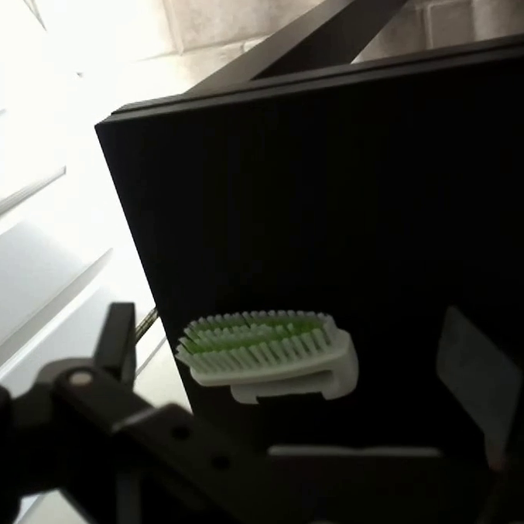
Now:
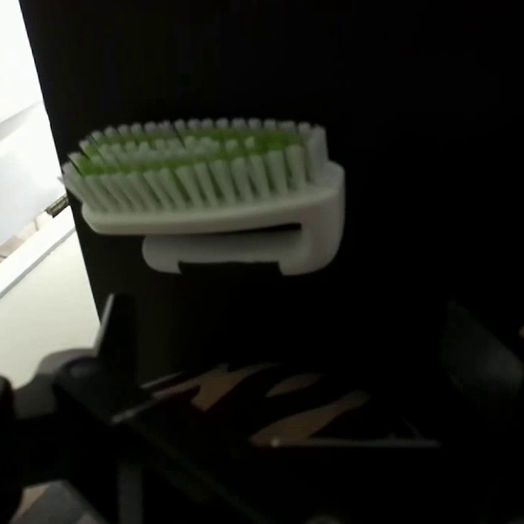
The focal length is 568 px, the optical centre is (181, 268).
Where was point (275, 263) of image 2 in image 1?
[319, 393]
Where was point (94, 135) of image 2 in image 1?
[192, 323]
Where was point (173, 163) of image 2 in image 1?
[246, 343]
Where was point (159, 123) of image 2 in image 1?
[233, 314]
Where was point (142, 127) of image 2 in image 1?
[222, 317]
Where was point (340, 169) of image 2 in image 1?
[348, 334]
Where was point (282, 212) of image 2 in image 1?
[317, 365]
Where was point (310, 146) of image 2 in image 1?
[325, 328]
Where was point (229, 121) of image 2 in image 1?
[276, 312]
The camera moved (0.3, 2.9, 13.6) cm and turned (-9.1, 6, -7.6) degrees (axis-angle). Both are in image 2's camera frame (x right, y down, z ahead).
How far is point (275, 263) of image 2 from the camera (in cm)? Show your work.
In image 1: (319, 393)
Lens distortion: small
With the camera's turn undone = (319, 393) rotated by (9.1, -6, 7.6) degrees = (244, 312)
Shift in y = 312 - 263 = 49 px
Pixels from centre = 312 - 268 = 44 px
Depth = (focal length * move down - pixels from centre * move ahead) / shift = (568 * 2.9 - 44 * 13.6) / 49 = (1647.2 - 598.4) / 49 = 1048.8 / 49 = 21.4 cm
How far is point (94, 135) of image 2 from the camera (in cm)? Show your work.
In image 1: (192, 323)
Lens distortion: small
With the camera's turn undone = (192, 323) rotated by (9.1, -6, 7.6) degrees = (131, 230)
Shift in y = 230 - 135 = 95 px
Pixels from centre = 230 - 268 = -38 px
Depth = (focal length * move down - pixels from centre * move ahead) / shift = (568 * 2.9 - (-38) * 13.6) / 95 = (1647.2 - (-516.8)) / 95 = 2164 / 95 = 22.8 cm
